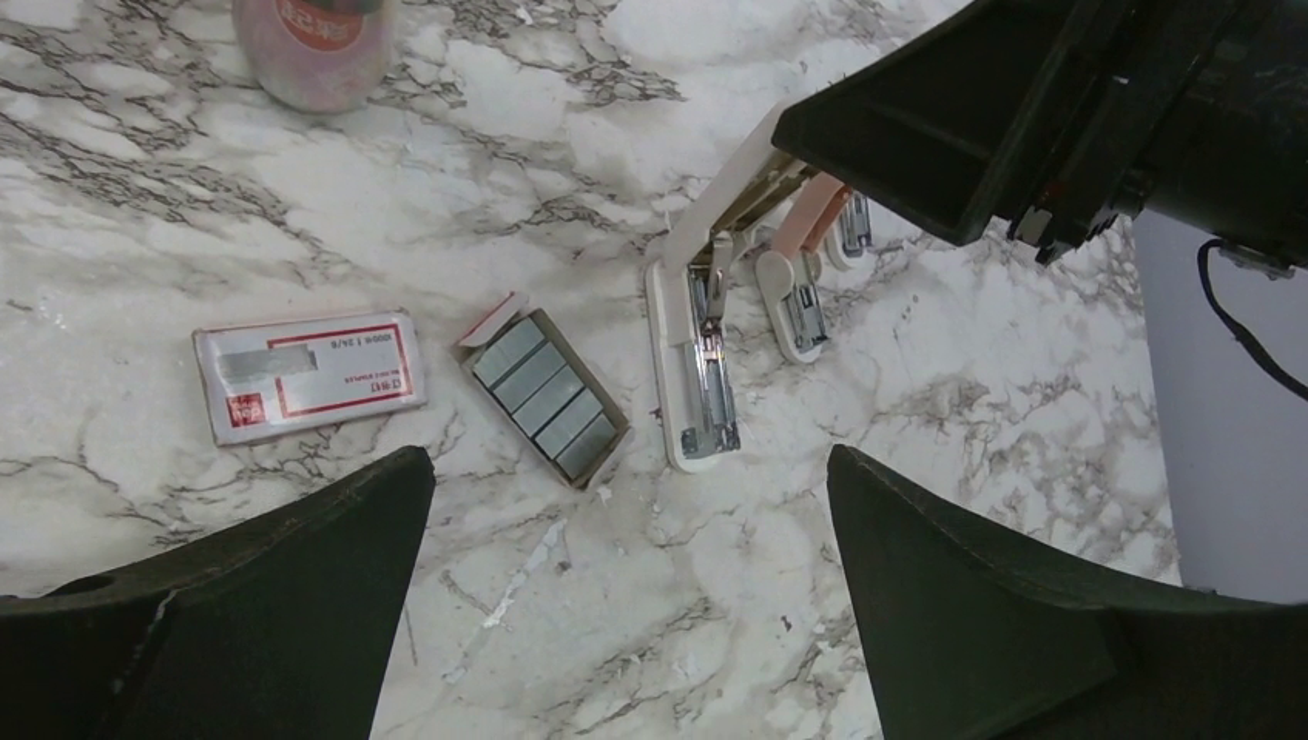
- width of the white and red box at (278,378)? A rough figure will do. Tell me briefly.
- It measures about 0.04m.
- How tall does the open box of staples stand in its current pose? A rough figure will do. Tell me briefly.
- I'd say 0.02m.
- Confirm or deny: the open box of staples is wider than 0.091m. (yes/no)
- No.
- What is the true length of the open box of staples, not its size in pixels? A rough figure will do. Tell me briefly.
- Roughly 0.08m at its longest.
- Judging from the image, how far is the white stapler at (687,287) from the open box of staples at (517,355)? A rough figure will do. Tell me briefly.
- Straight line: 0.08m.
